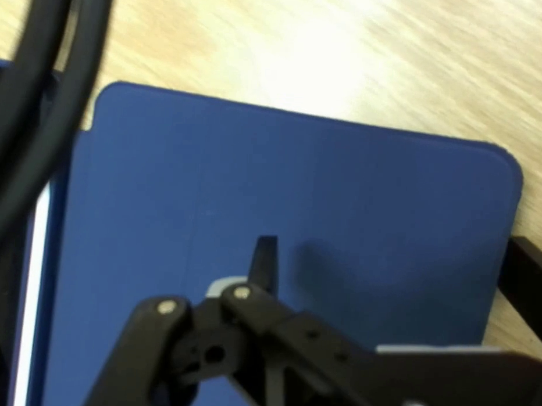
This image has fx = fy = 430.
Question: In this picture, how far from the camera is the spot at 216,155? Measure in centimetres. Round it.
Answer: 19 centimetres

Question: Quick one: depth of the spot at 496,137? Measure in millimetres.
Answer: 154 millimetres

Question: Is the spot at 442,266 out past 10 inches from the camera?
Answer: No

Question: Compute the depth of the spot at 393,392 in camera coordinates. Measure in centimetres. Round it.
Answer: 7 centimetres

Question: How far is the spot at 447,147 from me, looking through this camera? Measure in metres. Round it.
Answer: 0.15 metres

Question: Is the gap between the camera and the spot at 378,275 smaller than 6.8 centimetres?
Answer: No

